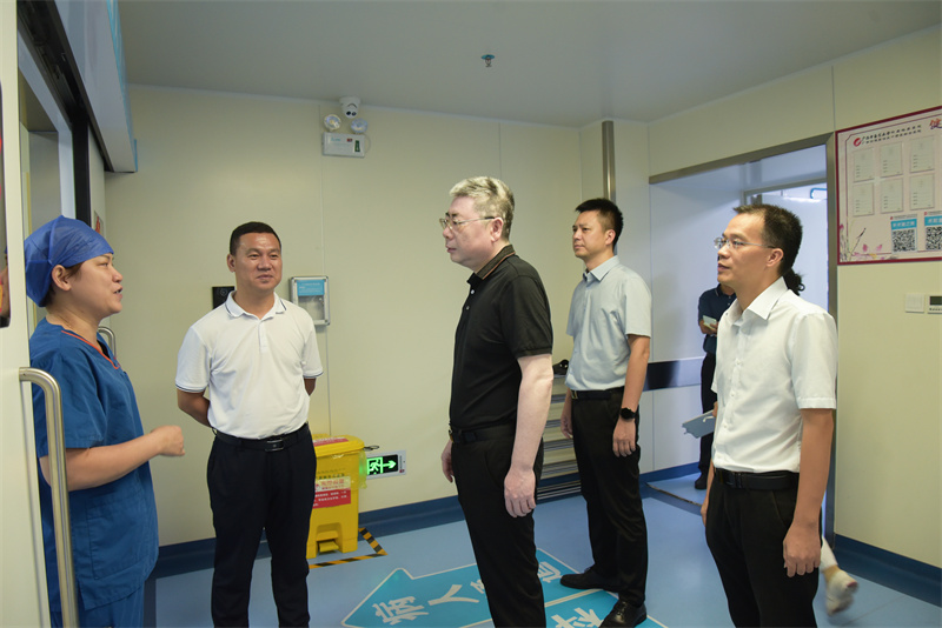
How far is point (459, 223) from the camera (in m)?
1.80
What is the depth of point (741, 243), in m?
1.94
